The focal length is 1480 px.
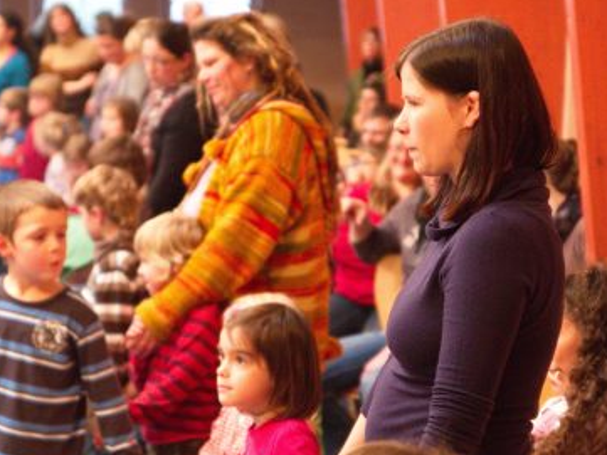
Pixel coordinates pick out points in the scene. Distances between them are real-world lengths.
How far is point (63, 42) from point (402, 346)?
9.51 m

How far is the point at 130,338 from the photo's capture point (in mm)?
3939

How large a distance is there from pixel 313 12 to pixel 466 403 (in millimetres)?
15561

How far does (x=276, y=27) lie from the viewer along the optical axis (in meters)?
4.03

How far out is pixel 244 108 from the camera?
388 centimetres

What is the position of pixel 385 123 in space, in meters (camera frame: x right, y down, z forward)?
(0.42, -0.53, 7.57)

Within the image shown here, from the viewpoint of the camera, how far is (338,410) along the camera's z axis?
5.37 metres

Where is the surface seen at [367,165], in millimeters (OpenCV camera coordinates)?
(304, -297, 7104)

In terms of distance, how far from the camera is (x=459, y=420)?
7.36 feet

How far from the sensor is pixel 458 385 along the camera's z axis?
2.24 meters

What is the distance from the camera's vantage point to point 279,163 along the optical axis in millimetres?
3798

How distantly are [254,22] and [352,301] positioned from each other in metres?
2.37

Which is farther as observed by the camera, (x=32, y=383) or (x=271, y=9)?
(x=271, y=9)

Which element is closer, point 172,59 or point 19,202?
point 19,202

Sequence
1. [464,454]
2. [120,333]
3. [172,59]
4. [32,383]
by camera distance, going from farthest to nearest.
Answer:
[172,59], [120,333], [32,383], [464,454]

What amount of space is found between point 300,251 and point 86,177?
1.08 meters

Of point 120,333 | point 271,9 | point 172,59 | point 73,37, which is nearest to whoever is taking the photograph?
point 120,333

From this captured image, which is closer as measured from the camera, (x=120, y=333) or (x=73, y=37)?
(x=120, y=333)

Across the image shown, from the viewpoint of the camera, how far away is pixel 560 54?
5893mm

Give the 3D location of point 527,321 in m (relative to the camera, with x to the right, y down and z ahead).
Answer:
(0.34, 0.14, 2.30)

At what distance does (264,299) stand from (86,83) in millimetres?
7777

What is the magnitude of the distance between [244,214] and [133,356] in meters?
0.59

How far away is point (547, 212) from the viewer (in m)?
2.33
